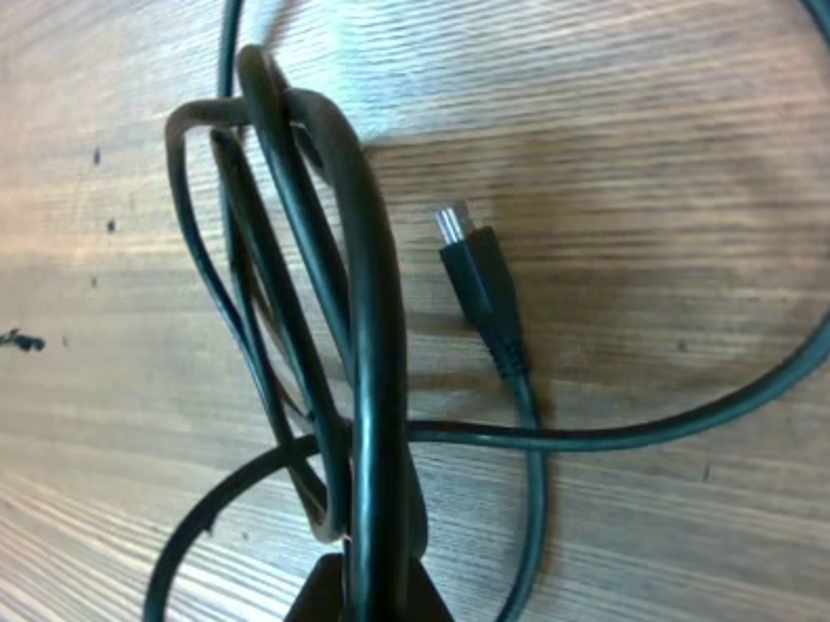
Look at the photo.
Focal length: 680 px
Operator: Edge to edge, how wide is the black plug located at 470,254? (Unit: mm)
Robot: 16 mm.
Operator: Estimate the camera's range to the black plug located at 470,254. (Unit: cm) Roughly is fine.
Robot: 19 cm.
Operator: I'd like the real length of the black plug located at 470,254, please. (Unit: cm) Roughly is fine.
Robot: 5 cm.
